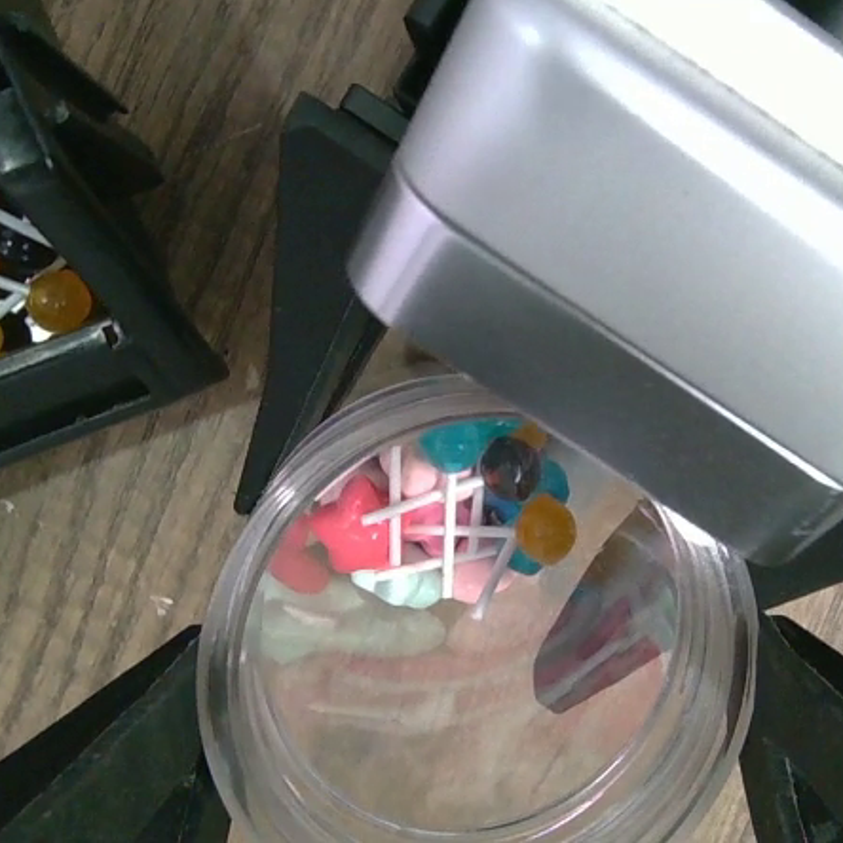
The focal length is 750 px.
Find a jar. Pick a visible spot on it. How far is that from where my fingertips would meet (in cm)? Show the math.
Where the fingertips would meet: pixel (489, 665), depth ~ 9.5 cm
Jar: pixel (572, 709), depth ~ 9.5 cm
Forward = object depth - fingertip depth = 9.5 - 9.5 = 0.0 cm
Right of the fingertips ~ 1.1 cm
Down from the fingertips ~ 0.6 cm
Distance = sqrt(forward**2 + right**2 + down**2) = sqrt(0.0**2 + 1.1**2 + 0.6**2) = 1.3 cm
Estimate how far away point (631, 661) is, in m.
0.095
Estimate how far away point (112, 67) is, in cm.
18.7
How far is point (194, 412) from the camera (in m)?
0.197
